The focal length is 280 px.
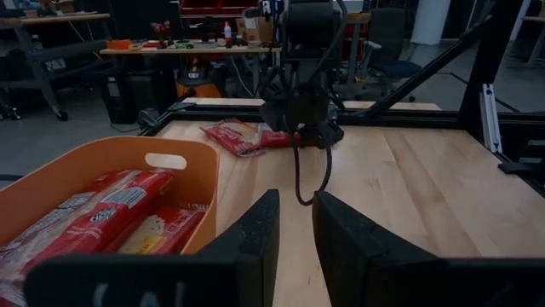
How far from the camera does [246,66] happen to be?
10.718ft

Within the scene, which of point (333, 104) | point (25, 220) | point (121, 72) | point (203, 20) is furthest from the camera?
point (203, 20)

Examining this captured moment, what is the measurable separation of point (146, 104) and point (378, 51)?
246.3 cm

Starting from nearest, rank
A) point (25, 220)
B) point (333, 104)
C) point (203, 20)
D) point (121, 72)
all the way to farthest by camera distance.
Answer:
point (25, 220) → point (333, 104) → point (121, 72) → point (203, 20)

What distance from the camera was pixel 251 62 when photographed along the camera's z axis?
325.9cm

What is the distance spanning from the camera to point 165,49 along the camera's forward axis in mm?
2864

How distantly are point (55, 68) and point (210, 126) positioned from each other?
3909 mm

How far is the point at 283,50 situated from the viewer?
39.7 centimetres

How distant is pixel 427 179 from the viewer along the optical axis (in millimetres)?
462

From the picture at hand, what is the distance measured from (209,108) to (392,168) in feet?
1.64

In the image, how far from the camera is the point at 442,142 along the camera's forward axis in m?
0.57

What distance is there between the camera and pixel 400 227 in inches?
14.39

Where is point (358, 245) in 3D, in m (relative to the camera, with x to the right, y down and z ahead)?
(0.019, 0.021, 0.064)

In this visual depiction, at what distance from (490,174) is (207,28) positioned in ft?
11.27

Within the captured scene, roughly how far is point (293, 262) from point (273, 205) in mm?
251

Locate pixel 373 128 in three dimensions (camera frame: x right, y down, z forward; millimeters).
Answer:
(231, -65, 645)

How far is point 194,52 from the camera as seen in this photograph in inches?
110.37

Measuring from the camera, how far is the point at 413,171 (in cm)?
48.4

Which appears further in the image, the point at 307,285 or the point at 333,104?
the point at 333,104

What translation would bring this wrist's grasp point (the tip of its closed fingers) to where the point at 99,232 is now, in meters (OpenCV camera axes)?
(-0.174, 0.052, 0.146)

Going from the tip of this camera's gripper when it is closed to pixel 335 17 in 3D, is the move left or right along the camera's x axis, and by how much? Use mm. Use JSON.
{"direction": "right", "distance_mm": 71}

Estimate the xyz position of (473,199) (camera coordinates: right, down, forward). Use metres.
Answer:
(0.300, 0.066, 0.413)

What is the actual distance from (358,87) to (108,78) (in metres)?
2.62

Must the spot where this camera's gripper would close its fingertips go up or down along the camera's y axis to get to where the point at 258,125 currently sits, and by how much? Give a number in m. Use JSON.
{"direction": "up", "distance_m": 0.093}

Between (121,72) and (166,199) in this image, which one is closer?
(166,199)

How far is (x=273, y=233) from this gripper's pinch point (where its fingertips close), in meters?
0.04

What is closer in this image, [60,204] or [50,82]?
[60,204]
